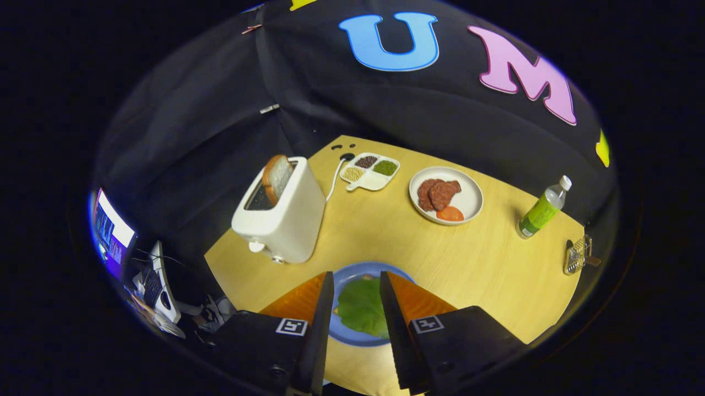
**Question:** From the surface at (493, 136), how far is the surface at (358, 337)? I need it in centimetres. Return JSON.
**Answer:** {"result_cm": 67.7}

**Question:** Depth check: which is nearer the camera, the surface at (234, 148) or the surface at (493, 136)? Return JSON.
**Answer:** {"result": "surface at (493, 136)"}

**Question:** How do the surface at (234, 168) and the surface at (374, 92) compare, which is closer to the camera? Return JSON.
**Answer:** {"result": "surface at (374, 92)"}

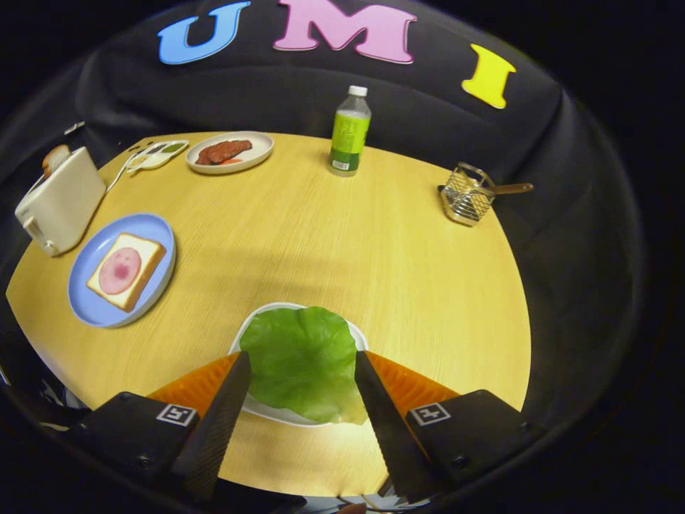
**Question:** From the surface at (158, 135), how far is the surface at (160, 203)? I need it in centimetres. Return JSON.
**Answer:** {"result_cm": 59.8}

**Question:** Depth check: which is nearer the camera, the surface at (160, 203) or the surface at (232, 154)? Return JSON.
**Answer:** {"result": "surface at (160, 203)"}

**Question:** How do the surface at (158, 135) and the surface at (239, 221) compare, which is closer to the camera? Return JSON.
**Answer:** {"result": "surface at (239, 221)"}

